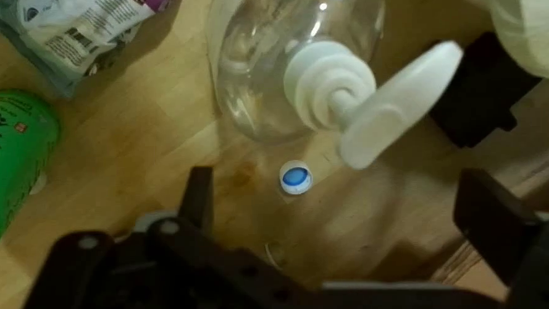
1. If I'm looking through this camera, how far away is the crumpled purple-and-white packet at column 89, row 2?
0.281 meters
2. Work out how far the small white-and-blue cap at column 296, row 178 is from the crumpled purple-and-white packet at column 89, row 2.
0.244 meters
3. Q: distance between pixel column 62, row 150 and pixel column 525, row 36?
0.354 meters
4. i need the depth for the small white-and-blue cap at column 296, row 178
0.440 meters
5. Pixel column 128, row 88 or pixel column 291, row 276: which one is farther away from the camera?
Pixel column 291, row 276
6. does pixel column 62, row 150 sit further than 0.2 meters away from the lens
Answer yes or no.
Yes
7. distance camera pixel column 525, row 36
0.194 meters
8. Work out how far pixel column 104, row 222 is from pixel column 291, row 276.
0.205 meters
